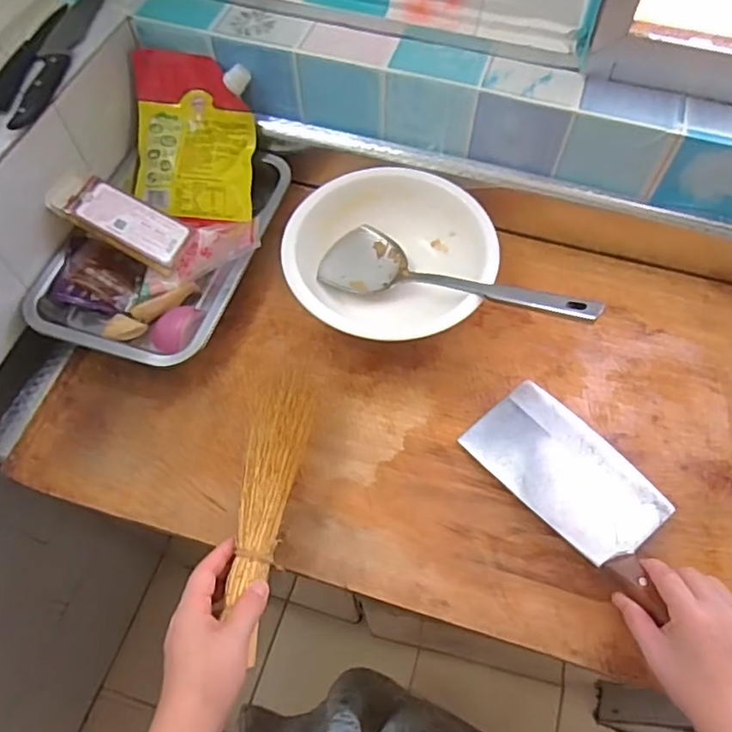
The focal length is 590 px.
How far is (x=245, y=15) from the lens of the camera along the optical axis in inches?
25.95

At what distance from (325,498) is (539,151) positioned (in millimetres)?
425

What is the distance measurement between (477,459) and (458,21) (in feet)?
1.482

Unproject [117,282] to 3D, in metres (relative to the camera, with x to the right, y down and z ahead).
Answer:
(-0.270, -0.091, 0.654)

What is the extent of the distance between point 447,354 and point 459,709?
87.7 centimetres

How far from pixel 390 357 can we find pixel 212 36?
396 mm

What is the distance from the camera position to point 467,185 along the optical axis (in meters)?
0.660

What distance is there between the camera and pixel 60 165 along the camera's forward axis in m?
0.625

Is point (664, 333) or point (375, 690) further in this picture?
point (375, 690)

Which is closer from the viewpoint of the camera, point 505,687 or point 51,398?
point 51,398

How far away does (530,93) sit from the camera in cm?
59.2

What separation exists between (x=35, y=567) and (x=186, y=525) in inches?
19.28

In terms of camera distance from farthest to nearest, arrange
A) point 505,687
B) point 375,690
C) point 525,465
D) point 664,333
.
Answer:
1. point 505,687
2. point 375,690
3. point 664,333
4. point 525,465

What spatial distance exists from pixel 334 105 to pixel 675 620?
0.600 m

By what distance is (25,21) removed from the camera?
641 millimetres

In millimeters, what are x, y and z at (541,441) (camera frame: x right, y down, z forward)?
(173, 74, 579)

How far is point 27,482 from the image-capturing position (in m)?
0.580

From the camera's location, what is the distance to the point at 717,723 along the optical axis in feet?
1.330

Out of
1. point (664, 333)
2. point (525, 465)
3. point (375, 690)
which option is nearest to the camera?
point (525, 465)

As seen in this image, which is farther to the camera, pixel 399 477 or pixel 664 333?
pixel 664 333

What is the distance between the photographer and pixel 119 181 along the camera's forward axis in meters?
0.709

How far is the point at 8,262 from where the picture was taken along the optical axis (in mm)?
596

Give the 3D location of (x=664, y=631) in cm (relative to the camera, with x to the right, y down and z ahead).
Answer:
(23.5, 20.8, 45.8)
